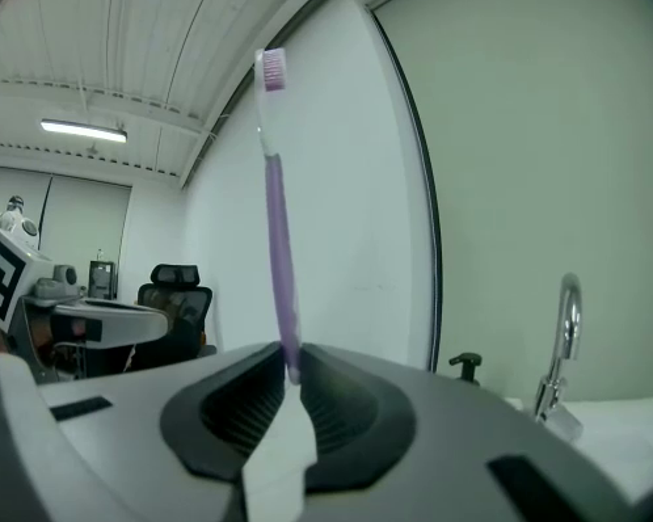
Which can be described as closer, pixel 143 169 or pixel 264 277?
pixel 264 277

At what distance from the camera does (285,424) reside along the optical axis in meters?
0.642

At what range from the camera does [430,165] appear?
560 mm

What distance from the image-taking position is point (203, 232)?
1718mm

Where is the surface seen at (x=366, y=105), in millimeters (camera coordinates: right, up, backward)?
(135, 476, -511)

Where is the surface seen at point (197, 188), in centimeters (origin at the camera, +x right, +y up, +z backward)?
(-183.7, 103.7, -236.9)

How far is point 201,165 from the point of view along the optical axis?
8.126 feet

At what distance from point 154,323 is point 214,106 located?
7.647ft

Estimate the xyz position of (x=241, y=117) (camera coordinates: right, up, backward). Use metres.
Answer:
(-0.715, 1.256, -1.380)

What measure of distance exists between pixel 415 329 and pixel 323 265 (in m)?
0.300

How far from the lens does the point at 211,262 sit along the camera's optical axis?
4.628 feet

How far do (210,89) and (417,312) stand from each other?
8.397ft

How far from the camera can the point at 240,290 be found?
3.198 feet

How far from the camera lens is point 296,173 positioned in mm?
722

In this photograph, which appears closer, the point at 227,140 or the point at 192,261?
the point at 227,140

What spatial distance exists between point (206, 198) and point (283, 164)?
152.9 cm

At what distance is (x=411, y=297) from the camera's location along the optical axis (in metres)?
0.408

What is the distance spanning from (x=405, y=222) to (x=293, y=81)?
105.0 centimetres

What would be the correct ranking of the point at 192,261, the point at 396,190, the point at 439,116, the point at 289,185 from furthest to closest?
the point at 192,261 > the point at 289,185 > the point at 439,116 > the point at 396,190

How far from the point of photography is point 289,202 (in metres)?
0.739

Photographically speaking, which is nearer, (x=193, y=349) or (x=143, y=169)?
(x=193, y=349)

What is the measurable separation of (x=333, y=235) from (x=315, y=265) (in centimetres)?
11.2

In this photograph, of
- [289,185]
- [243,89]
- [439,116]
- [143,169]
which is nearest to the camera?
[439,116]
